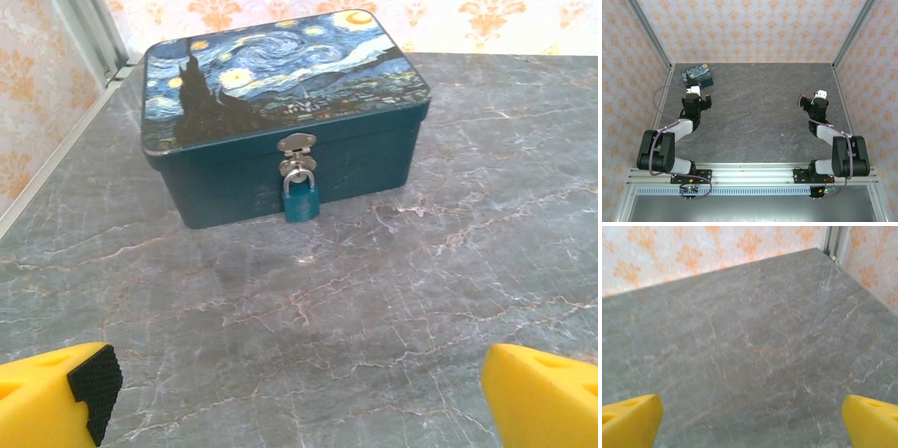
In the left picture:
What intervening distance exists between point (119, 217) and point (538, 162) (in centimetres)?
32.0

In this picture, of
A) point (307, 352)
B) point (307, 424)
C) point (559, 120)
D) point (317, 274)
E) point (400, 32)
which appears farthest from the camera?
point (400, 32)

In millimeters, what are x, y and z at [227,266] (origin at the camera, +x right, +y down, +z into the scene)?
(-44, 27, 242)

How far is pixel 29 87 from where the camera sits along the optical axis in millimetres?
358

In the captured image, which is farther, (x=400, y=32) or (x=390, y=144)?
(x=400, y=32)

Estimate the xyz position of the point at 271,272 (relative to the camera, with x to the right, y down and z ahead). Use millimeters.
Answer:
(-15, 31, 237)

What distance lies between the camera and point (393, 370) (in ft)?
0.641

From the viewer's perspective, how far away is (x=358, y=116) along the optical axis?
0.690ft

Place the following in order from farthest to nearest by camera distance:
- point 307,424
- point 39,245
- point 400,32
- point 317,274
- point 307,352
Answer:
1. point 400,32
2. point 39,245
3. point 317,274
4. point 307,352
5. point 307,424

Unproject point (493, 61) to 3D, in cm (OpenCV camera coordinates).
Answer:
(19.9, -16.3, 36.3)

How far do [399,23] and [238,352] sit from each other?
1.174 ft

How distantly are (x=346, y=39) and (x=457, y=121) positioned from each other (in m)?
0.123

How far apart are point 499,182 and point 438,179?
0.142 ft

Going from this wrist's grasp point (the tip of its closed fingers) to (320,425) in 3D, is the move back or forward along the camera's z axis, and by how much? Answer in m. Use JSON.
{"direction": "forward", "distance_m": 0.089}

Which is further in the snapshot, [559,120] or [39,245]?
[559,120]

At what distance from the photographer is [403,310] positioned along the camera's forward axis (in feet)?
0.705

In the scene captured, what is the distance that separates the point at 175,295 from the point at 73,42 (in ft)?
1.134

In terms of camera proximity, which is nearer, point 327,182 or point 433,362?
point 433,362

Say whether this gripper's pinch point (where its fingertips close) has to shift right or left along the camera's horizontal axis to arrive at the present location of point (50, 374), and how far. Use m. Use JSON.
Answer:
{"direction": "left", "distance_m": 0.050}

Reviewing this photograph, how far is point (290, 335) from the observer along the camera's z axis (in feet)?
0.692

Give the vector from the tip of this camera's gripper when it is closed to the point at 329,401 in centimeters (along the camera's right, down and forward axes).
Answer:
(1.7, 5.7, 9.5)

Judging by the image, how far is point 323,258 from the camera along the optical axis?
0.789ft

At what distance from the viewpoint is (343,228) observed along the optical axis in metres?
0.254

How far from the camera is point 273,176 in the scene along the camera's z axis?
9.19 inches

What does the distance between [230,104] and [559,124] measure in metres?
0.269

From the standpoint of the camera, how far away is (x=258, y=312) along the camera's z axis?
221mm

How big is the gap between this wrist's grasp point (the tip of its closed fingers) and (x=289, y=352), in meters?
0.118
